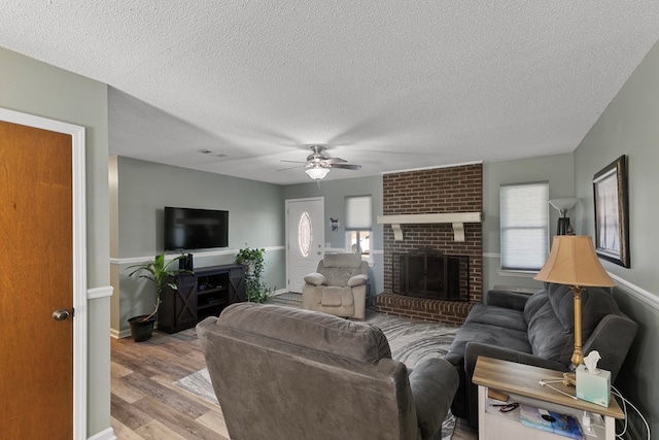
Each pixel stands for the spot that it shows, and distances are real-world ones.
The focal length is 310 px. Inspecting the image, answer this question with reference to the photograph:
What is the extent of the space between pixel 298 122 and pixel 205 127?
909 mm

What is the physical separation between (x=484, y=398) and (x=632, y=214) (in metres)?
1.50

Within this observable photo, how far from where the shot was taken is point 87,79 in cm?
198

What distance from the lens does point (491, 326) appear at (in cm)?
295

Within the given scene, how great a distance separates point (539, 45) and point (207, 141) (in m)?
3.05

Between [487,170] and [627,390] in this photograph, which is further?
[487,170]

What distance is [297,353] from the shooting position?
1367mm

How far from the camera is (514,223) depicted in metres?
4.49

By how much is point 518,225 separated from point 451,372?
347 cm

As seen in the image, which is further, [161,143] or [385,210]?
[385,210]

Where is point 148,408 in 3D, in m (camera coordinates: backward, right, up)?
(-2.49, -1.44, -1.50)

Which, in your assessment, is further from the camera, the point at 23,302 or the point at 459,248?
the point at 459,248

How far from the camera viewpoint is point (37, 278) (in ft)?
5.78

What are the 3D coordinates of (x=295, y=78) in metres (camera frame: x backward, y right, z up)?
(-2.02, -0.22, 0.91)

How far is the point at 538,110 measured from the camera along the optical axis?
8.50 feet

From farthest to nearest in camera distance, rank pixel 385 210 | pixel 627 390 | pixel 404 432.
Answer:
pixel 385 210
pixel 627 390
pixel 404 432

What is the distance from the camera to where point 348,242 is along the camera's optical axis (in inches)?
237

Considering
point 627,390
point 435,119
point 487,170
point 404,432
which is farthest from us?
point 487,170

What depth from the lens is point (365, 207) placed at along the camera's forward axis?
231 inches

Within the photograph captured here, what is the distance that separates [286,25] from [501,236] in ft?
14.0

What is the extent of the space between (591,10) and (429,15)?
2.32ft

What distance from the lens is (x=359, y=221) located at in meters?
5.92

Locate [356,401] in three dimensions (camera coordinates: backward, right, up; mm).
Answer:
(-1270, 111, -736)
